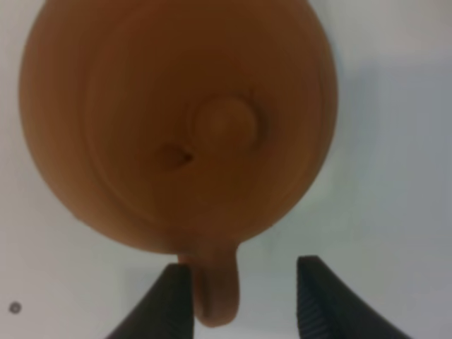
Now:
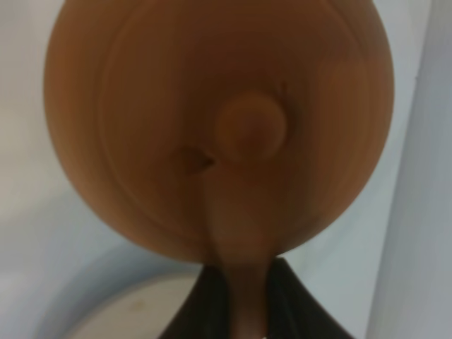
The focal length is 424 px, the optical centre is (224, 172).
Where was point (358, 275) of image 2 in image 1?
out of view
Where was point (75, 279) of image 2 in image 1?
out of view
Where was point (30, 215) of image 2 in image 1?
out of view
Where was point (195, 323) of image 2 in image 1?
on the gripper
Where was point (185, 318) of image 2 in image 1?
on the gripper
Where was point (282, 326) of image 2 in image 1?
on the gripper
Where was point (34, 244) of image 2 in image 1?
out of view
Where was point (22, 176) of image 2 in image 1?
out of view
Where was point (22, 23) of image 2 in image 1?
out of view
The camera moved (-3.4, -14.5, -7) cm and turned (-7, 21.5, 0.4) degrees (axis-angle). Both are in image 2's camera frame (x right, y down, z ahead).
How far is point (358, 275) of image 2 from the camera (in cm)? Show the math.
Same point in image 1: out of view, so can't triangulate
Depth by eye ≈ 30.4 cm
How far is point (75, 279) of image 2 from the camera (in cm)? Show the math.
Same point in image 1: out of view, so can't triangulate
Depth by eye ≈ 17.1 cm
